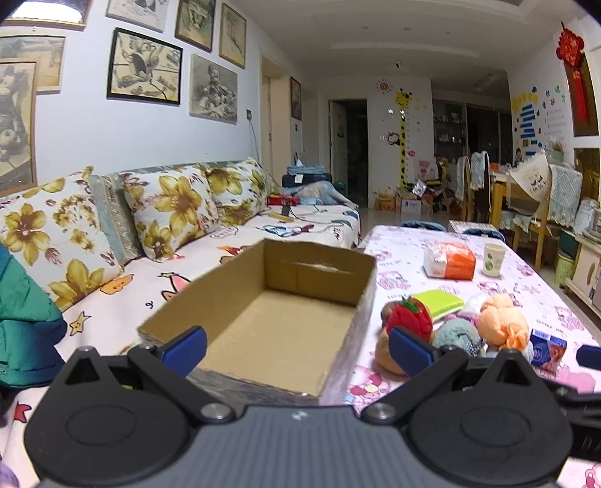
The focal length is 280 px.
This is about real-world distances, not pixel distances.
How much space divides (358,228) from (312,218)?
29.3cm

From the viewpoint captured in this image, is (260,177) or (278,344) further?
(260,177)

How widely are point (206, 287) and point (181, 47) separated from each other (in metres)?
1.451

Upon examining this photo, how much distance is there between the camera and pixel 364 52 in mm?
2280

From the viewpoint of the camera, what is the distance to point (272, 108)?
2520 millimetres

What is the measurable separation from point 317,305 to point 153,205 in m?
0.704

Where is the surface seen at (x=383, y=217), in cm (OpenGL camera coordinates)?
(99.8, 54.8, -318.0)

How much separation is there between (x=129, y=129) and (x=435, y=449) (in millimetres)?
1283

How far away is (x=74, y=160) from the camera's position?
0.708 metres

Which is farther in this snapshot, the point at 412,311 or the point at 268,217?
the point at 268,217

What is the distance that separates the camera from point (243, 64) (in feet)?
5.318

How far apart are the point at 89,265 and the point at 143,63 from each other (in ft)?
3.118

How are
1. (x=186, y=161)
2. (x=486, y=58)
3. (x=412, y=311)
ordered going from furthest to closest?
(x=486, y=58) > (x=186, y=161) > (x=412, y=311)

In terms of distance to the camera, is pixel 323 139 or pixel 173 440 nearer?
pixel 173 440

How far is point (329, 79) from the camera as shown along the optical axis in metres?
3.212

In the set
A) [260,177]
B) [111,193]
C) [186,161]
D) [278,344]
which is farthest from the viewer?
[260,177]

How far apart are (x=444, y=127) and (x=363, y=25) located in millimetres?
2233

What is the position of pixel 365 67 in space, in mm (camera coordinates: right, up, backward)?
(803, 2357, -2713)

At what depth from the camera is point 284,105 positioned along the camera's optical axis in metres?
2.495

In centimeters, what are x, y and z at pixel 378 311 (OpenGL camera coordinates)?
(12.4, -7.5, -42.2)

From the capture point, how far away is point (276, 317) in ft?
1.269

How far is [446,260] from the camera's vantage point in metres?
0.513

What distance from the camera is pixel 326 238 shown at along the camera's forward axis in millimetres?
1117
